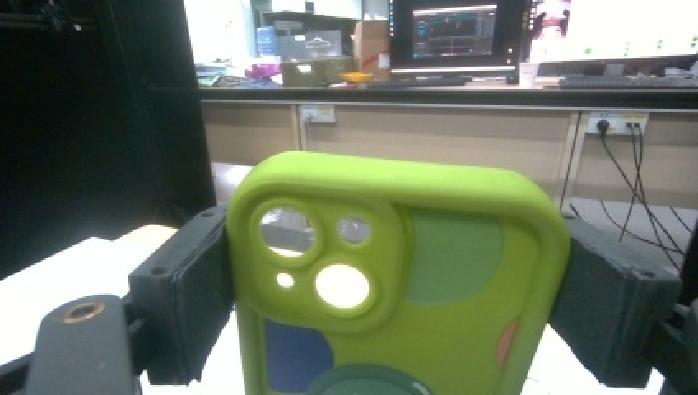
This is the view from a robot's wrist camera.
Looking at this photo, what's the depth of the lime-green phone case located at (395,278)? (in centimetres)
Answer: 8.2 centimetres
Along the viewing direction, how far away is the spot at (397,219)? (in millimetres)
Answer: 78 millimetres
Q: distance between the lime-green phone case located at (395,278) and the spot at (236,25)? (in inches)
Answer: 118.7 inches
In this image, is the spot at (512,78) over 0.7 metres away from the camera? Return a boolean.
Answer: true
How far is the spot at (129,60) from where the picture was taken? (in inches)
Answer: 50.9 inches
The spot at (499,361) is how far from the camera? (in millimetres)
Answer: 88 millimetres
